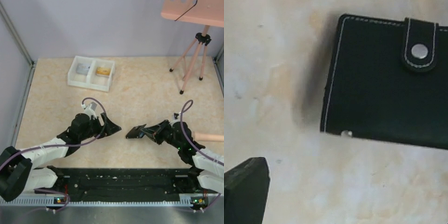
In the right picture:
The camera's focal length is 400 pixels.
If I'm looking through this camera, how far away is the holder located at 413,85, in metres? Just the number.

0.24

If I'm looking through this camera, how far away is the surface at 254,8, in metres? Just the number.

0.22

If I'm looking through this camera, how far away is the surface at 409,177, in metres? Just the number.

0.33

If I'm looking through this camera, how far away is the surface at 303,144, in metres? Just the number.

0.25

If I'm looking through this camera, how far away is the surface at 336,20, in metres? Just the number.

0.27

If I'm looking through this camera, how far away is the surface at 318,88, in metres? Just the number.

0.26

